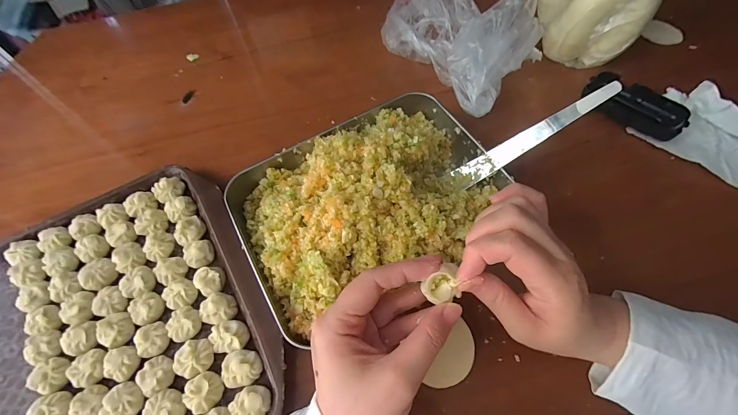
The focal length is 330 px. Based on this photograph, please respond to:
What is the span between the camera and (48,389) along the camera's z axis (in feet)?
0.927

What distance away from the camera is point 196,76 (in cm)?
49.3

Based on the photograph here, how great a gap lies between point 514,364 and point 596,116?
1.045ft

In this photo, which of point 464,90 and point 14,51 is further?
point 14,51

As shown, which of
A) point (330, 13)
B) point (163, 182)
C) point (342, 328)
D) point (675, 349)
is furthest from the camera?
point (330, 13)

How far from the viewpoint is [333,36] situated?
509 millimetres

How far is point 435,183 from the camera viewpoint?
1.175 ft

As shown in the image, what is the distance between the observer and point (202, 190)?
14.03 inches

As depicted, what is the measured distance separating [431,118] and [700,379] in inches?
12.66

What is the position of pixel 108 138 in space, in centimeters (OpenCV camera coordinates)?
(-34.6, -9.2, 44.3)

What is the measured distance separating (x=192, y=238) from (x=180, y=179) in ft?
0.277

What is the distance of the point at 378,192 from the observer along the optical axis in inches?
11.73

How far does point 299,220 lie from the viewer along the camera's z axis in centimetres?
30.2

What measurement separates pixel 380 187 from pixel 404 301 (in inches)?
4.11

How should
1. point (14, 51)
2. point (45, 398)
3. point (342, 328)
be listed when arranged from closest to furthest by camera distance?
1. point (342, 328)
2. point (45, 398)
3. point (14, 51)

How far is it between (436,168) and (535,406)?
0.798 feet

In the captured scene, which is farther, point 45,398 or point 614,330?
point 45,398

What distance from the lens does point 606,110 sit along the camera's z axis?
1.357 feet

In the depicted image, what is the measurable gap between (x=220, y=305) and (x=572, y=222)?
357 mm

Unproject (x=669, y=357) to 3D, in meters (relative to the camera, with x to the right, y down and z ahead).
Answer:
(0.211, 0.105, 0.234)

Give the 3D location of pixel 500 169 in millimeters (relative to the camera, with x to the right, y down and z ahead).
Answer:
(131, -38, 331)

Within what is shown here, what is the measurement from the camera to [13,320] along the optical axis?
0.327 metres

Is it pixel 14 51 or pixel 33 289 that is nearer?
pixel 33 289
